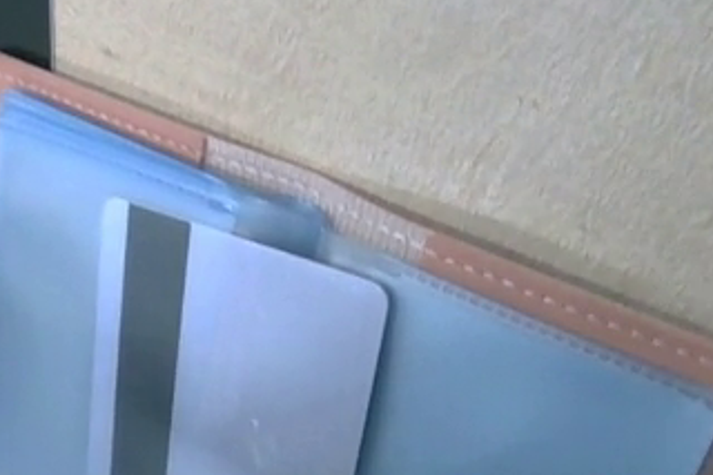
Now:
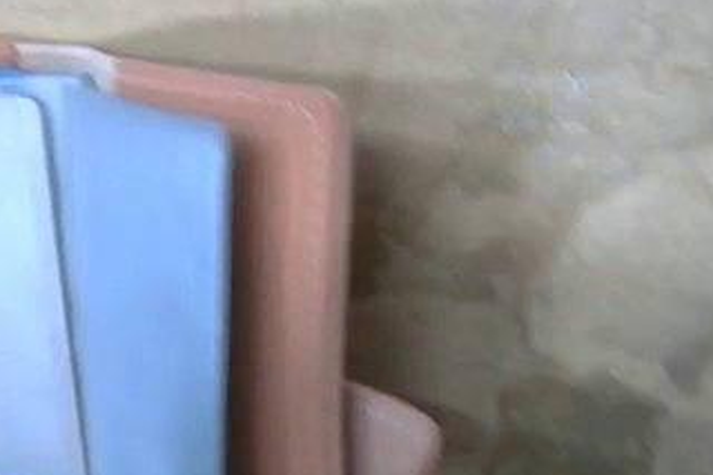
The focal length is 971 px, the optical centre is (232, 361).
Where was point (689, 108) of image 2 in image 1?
out of view
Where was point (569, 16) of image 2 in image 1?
out of view
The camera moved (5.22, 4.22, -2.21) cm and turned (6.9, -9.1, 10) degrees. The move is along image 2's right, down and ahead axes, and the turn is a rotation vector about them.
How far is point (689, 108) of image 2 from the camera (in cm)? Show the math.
Match in image 1: out of view, so can't triangulate
Depth by eye ≈ 12.1 cm
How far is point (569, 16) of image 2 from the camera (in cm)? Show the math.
Match in image 1: out of view, so can't triangulate
Depth by eye ≈ 12.7 cm
